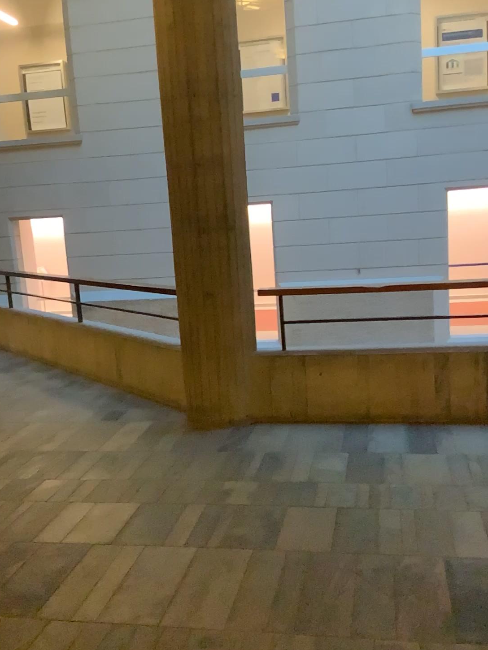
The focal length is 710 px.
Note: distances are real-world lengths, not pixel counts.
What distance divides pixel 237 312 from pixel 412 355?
4.00 feet

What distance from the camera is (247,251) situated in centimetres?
495

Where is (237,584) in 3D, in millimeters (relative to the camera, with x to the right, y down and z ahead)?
(-25, 1048, 2902)

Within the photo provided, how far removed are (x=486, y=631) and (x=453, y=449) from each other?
1.79m

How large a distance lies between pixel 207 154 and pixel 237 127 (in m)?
0.35

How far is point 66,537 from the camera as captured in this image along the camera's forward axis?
3.39 metres

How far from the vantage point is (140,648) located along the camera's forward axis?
98.9 inches

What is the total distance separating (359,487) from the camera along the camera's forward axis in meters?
3.78

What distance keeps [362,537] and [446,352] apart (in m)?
1.94

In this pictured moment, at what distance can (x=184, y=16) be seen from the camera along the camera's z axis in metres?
4.45

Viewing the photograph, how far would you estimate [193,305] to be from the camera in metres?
4.79

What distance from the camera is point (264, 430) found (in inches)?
191

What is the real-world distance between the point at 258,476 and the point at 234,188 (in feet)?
6.35

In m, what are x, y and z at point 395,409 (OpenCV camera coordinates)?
(1.02, 0.57, 4.80)

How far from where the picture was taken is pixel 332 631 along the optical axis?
255 cm

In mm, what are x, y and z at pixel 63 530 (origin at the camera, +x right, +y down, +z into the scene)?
(-874, 995, 3460)

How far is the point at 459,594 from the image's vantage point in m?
2.73

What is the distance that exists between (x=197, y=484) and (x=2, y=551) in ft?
3.62
